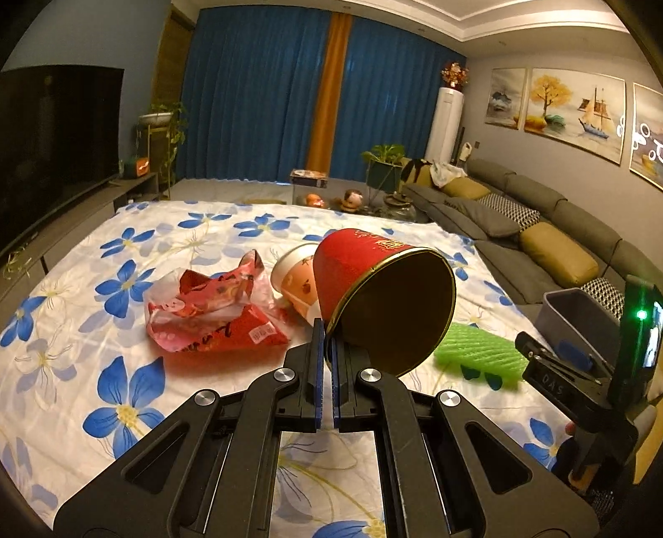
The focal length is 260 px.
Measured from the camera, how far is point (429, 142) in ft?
9.401

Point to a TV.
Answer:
(55, 144)

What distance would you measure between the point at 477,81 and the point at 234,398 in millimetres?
3832

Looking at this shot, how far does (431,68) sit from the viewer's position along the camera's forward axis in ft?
7.850

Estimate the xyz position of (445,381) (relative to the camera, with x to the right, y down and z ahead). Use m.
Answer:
(0.114, 0.113, 0.218)

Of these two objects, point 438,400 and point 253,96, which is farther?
point 253,96

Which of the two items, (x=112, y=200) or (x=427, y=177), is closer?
(x=112, y=200)

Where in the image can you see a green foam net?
(481, 353)

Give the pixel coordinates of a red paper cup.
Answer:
(373, 286)

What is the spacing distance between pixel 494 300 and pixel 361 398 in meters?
0.387

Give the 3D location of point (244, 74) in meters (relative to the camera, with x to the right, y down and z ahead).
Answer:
(-1.020, -2.293, 2.218)

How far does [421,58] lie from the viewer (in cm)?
231.5

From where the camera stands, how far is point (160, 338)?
0.577 feet

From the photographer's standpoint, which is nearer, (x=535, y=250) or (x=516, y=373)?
(x=516, y=373)

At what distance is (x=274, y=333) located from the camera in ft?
0.650

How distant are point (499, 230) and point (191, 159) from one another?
3368 millimetres

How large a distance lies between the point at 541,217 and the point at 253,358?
7.247ft

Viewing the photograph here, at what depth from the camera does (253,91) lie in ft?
7.767

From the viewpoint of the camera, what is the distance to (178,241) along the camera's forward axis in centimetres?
34.8

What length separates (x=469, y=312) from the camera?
32.3cm
